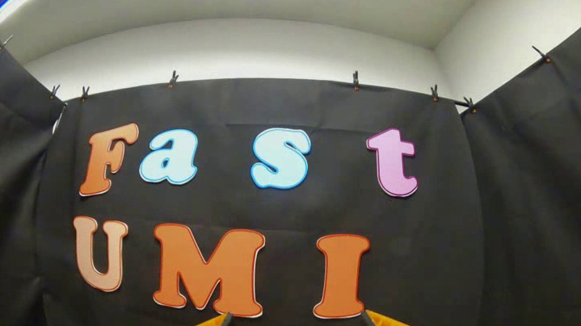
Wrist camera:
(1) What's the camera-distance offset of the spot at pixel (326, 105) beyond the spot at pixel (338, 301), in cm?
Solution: 30.3 cm
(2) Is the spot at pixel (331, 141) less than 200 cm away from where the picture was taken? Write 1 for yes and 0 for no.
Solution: 1
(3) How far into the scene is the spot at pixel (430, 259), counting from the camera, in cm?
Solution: 70.8 cm
